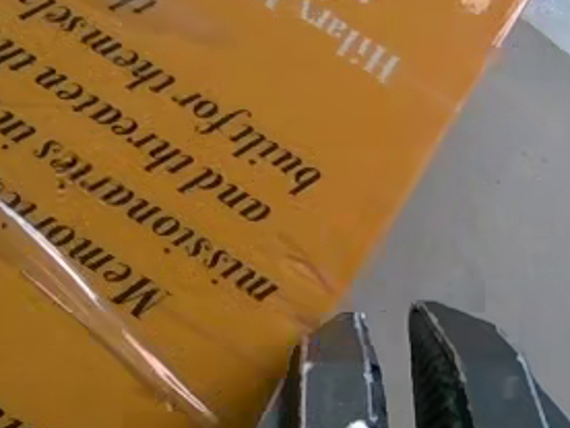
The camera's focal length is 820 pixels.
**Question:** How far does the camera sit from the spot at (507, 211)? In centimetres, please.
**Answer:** Estimated at 16.3 cm.

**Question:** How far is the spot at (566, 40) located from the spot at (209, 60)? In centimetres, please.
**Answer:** roughly 10.8 cm

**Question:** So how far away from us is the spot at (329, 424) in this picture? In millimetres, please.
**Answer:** It's 71 mm away.

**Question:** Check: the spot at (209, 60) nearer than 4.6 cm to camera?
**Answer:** No.

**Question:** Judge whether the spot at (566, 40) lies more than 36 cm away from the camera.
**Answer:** No.

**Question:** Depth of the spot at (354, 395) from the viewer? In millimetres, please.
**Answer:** About 75 mm from the camera.

